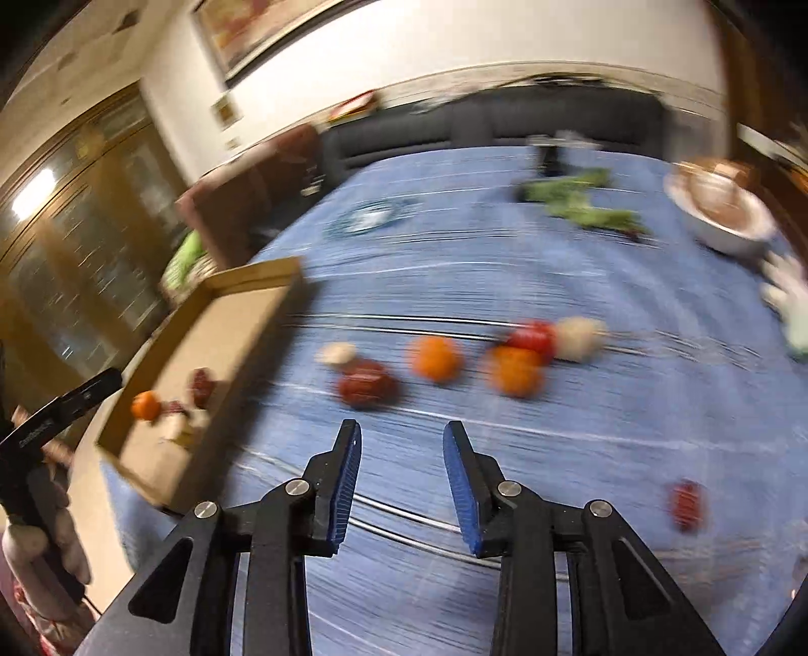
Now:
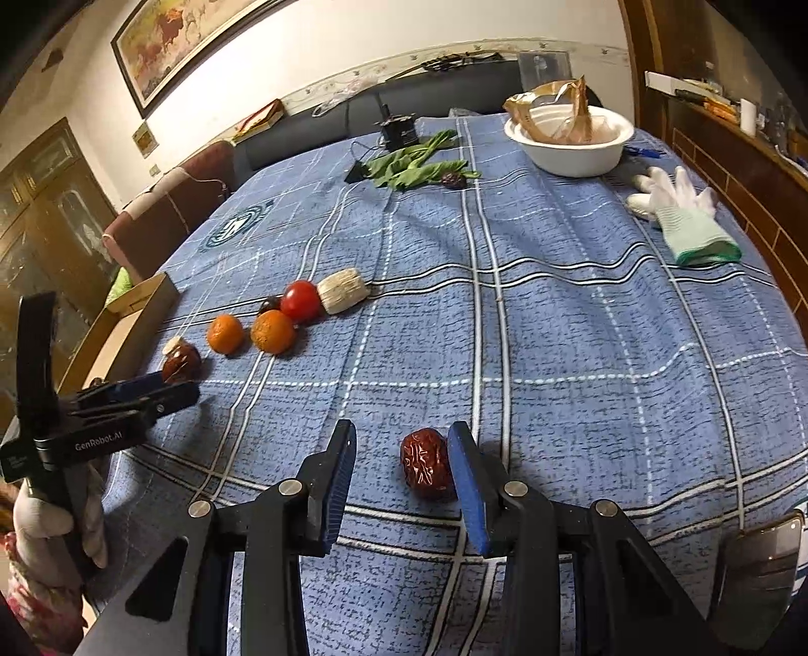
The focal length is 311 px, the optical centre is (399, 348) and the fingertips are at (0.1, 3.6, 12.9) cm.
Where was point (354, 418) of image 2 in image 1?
[611, 472]
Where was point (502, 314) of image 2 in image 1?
[706, 388]
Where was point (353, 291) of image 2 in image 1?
[594, 342]
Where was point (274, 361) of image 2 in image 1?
[509, 402]
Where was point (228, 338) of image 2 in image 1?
[448, 367]
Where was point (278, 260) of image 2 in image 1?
[464, 276]
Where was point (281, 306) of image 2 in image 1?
[521, 342]
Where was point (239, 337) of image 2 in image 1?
[452, 366]
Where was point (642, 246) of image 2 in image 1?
[774, 337]
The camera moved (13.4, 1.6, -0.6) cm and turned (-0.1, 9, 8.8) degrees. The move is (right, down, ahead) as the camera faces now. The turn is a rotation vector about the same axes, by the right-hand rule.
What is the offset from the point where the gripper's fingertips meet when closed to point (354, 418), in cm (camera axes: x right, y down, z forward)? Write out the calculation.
Match in image 1: (611, 472)
Lens distortion: too large to triangulate
Depth: about 16.0 cm
Right of the camera = (x - centre x) * depth / focal length = (354 - 399) * 16.0 / 311 = -2.3 cm
Down from the camera = (y - centre y) * depth / focal length = (418 - 348) * 16.0 / 311 = 3.6 cm
From the fingertips = (right, down, depth) - fingertips = (-2.3, 3.6, 16.0) - (0.1, 3.6, 12.9) = (-2.4, 0.0, 3.1) cm
Is that point where the fingertips would close? no
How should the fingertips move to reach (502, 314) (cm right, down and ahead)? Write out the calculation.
Match in image 1: (706, 388)
Lens distortion: too large to triangulate
Depth: about 17.4 cm
Right of the camera: about 6.0 cm
Down from the camera: about -2.0 cm
From the fingertips = (right, down, depth) - fingertips = (6.0, -2.0, 17.4) - (0.1, 3.6, 12.9) = (5.9, -5.6, 4.5) cm
Is that point where the fingertips would close? no
